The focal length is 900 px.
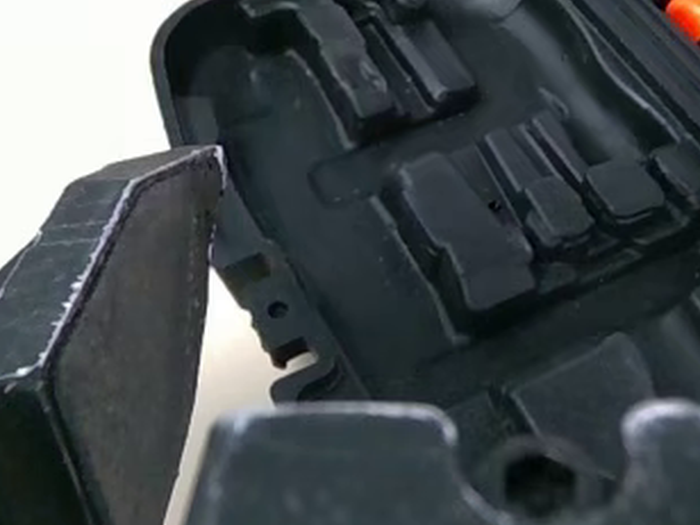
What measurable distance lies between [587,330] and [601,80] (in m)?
0.083

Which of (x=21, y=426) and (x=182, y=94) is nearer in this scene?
(x=21, y=426)

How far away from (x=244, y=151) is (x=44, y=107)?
7.8 cm

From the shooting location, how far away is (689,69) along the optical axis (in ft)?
0.850

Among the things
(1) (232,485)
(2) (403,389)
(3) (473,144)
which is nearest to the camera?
(1) (232,485)

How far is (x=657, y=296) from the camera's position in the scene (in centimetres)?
23.1

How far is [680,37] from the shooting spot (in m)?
0.264

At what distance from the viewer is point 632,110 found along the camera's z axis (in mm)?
259

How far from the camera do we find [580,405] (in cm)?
21.0

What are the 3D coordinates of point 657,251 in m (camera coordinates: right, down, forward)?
(0.084, -0.003, 0.239)

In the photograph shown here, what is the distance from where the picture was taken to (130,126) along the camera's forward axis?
0.974 feet

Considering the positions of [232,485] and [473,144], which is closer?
[232,485]

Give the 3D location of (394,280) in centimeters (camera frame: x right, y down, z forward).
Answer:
(1.3, 0.5, 24.6)

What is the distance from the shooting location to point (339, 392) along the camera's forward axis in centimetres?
21.9

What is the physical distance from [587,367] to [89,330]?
16.7 centimetres

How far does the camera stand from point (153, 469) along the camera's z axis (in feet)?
0.257

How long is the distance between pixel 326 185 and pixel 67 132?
0.092 meters

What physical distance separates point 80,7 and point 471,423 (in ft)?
0.708

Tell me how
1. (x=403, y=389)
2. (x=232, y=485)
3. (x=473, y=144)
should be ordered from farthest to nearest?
(x=473, y=144), (x=403, y=389), (x=232, y=485)

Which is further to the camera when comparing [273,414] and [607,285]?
[607,285]

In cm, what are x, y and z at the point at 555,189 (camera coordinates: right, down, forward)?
(5.7, -2.0, 24.5)

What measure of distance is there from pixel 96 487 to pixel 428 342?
171 millimetres

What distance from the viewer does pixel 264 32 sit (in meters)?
0.295
